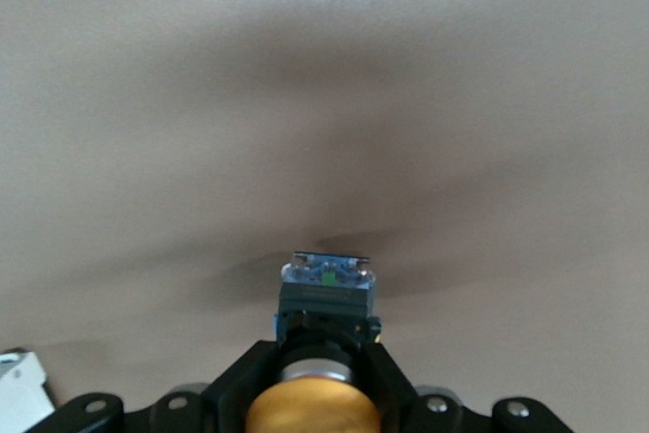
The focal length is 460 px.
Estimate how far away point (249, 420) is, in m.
0.110
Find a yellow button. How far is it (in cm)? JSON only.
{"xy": [314, 428], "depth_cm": 11.6}
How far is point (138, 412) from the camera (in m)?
0.110
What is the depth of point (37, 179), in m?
0.185
